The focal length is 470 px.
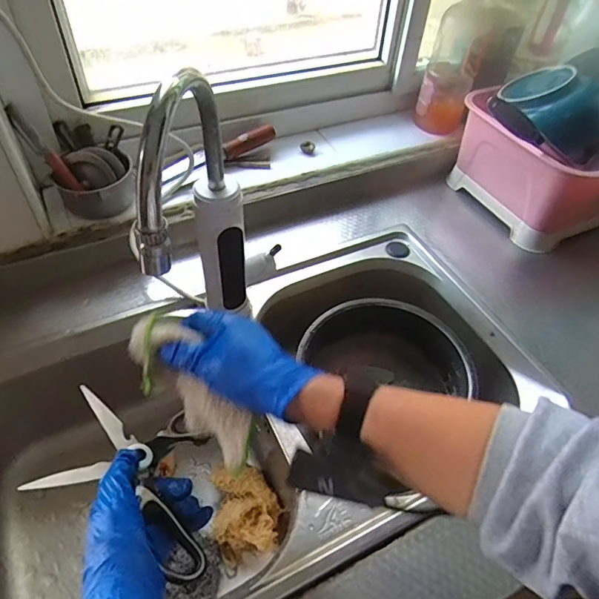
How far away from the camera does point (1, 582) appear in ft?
1.856

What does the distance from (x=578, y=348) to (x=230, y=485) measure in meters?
0.770

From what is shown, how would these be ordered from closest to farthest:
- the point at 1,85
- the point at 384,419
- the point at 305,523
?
the point at 384,419, the point at 305,523, the point at 1,85

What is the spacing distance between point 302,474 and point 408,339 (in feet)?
1.414

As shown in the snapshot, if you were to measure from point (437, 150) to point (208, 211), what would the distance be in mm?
525

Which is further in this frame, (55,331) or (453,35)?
(453,35)

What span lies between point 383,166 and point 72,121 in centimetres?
49.0

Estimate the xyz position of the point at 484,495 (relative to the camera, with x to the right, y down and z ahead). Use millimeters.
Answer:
(122, 129, 308)

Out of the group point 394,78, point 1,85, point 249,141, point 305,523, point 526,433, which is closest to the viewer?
point 526,433

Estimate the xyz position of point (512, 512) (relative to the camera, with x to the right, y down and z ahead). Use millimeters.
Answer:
(135, 135, 295)

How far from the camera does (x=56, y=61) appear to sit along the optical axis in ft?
2.005

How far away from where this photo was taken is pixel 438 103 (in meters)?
0.835

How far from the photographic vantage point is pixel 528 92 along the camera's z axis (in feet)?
2.784

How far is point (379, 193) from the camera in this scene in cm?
86.7

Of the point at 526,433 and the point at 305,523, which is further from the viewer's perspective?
the point at 305,523

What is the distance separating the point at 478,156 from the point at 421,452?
0.627 m

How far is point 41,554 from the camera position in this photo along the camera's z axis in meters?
0.623

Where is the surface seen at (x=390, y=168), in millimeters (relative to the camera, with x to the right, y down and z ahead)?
(164, -236, 839)

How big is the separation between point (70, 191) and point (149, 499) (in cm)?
44.0

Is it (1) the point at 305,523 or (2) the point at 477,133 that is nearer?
(1) the point at 305,523

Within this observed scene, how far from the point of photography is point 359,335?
792mm

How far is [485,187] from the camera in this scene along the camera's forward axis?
79.6 cm

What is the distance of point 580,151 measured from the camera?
2.538 ft
